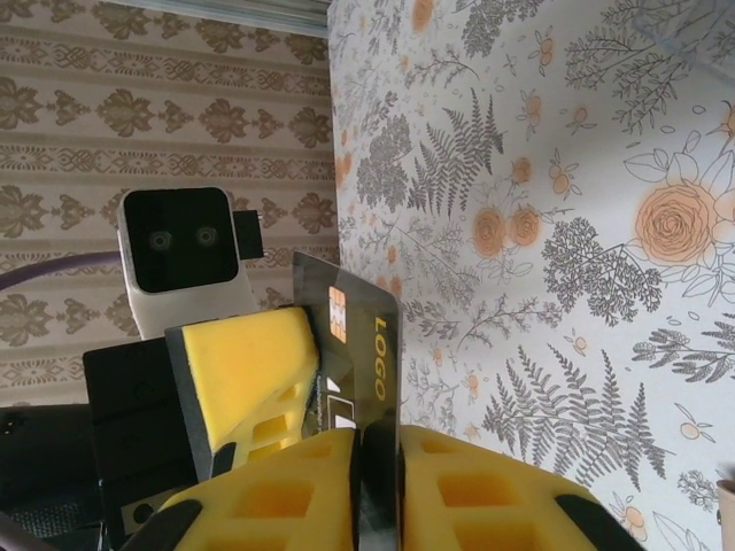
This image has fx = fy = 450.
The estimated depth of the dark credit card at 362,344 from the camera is 8.6 cm.
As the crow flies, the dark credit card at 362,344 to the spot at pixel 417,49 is 43.3 cm.
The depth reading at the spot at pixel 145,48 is 64.3 cm.
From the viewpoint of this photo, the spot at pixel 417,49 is 44.5 cm away.
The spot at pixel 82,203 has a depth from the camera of 60.7 cm.
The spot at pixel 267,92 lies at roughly 71.3 cm from the camera.
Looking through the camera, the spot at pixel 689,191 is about 21.6 cm away.
